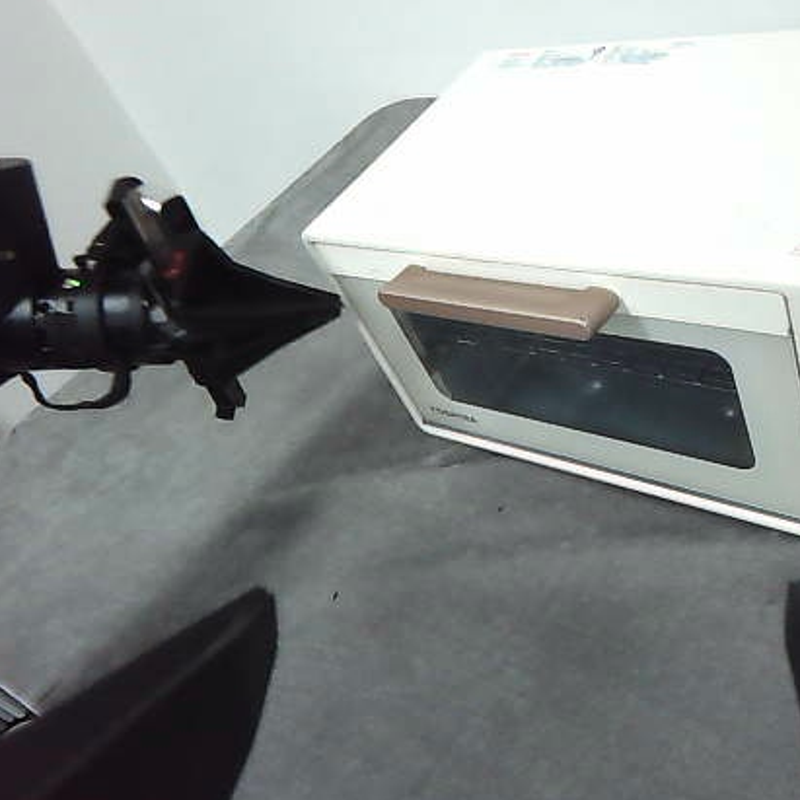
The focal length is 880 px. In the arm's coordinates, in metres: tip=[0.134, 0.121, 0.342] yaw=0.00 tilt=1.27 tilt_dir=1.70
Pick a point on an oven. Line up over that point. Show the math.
Oven: at (709, 154)
Spot straight below the gripper: below the picture
Gap right in the picture ≈ 0.050 m
Gap up in the picture ≈ 0.331 m
Picture right, in the arm's axes = (cos(yaw), sin(yaw)) = (cos(0.00), sin(0.00)) = (1.000, 0.000)
Picture up, in the arm's axes = (-sin(yaw), cos(yaw)) = (0.000, 1.000)
Move = gap right × picture right + gap up × picture up = 0.050 × (1.000, 0.000) + 0.331 × (0.000, 1.000) = (0.050, 0.331) m
Target = tip + move = (0.134, 0.121) + (0.050, 0.331) = (0.184, 0.452) m
Length of the move = √(0.050² + 0.331²) = 0.335 m
Already lined up (within 0.02 m)? 0.335 ≥ 0.02, so no
